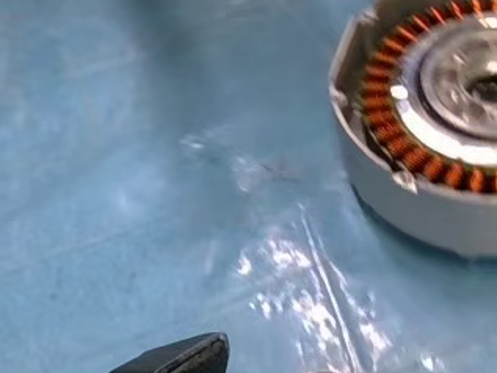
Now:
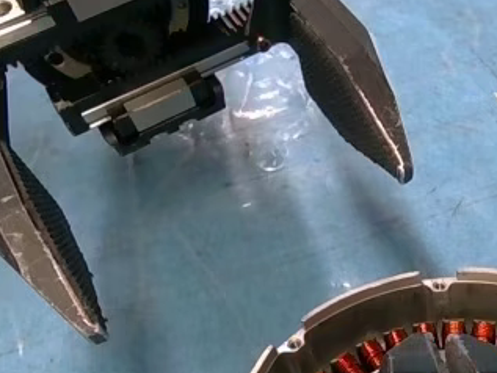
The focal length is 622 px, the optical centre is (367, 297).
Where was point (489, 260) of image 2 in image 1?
out of view
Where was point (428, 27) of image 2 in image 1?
out of view
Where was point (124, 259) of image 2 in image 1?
out of view
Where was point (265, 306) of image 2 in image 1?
[323, 13]
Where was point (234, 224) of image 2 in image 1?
out of view
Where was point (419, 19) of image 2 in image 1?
out of view
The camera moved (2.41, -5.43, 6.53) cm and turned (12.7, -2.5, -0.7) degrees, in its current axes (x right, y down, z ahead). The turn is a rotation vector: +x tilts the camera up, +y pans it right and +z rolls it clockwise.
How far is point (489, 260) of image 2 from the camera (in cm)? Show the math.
In image 1: out of view, so can't triangulate
Estimated depth ≈ 17.8 cm
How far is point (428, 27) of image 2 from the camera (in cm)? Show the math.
In image 1: out of view, so can't triangulate
Estimated depth ≈ 27.3 cm
